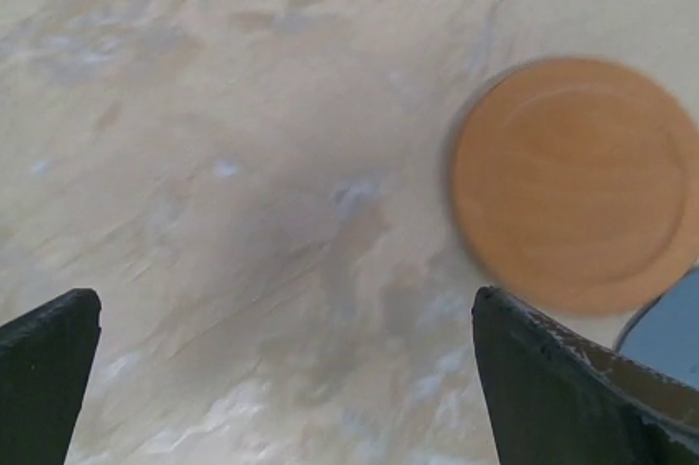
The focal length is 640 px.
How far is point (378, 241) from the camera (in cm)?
22.6
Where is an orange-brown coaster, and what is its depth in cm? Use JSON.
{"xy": [585, 185], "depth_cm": 22.0}
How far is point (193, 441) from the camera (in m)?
0.219
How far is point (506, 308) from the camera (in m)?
0.127
